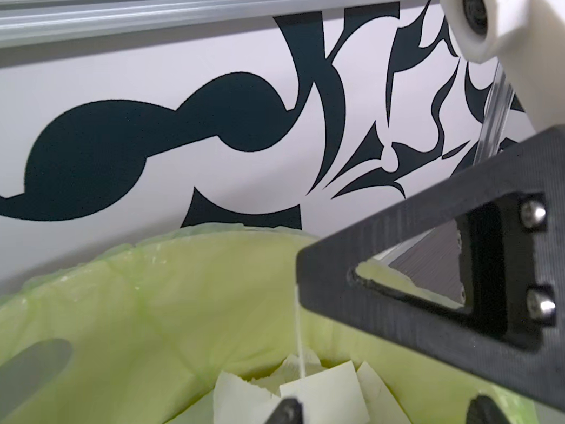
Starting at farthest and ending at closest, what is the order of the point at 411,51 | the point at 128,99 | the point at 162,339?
1. the point at 411,51
2. the point at 128,99
3. the point at 162,339

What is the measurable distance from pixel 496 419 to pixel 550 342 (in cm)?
2.2

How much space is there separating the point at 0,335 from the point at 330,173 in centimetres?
35.0

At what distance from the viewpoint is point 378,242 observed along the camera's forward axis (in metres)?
0.090

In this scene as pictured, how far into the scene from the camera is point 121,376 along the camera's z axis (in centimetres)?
25.6

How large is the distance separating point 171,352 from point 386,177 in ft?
1.344

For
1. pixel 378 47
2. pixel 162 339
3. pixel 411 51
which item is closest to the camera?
pixel 162 339

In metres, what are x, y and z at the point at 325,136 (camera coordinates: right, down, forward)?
(0.056, -0.088, 0.450)

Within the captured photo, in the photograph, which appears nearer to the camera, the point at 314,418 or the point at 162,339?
the point at 314,418

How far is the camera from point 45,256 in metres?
0.328

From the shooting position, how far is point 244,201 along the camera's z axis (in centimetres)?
42.1

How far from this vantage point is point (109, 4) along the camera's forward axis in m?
0.261

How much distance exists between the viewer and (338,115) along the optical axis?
1.463ft

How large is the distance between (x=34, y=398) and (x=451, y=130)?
0.642 metres

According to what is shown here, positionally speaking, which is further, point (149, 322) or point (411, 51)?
point (411, 51)

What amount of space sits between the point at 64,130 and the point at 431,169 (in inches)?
21.76

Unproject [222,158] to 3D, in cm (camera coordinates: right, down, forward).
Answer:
(-5.3, -4.9, 38.2)

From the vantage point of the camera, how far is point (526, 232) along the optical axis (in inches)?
3.10

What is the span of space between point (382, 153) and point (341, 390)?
36.8 centimetres

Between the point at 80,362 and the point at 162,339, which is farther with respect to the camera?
the point at 162,339

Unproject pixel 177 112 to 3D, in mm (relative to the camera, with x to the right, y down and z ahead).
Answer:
(-81, -78, 336)

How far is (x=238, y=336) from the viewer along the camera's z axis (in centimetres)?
26.9

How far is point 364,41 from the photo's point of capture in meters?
0.417
